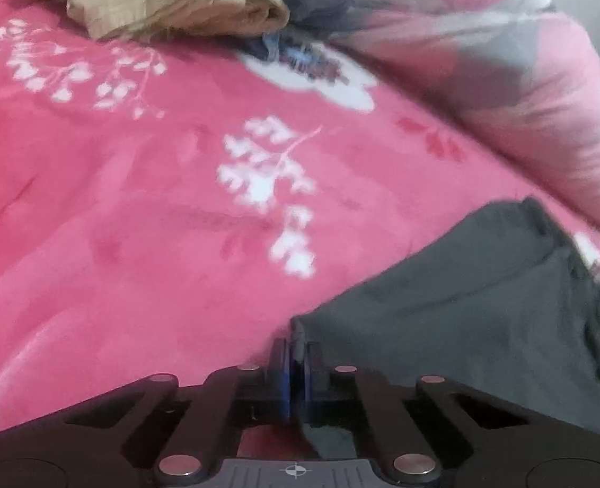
Question: Estimate depth: the surface at (133, 401).
Answer: 8.5 cm

Question: Find a pink flowered blanket and give the pixel.
Answer: (111, 205)

Question: Give a pixel on a dark grey garment, and its distance along the optical axis in cm.
Answer: (482, 311), 24.6 cm

Question: Quick one: depth of the surface at (40, 109)?
Answer: 20.6 cm

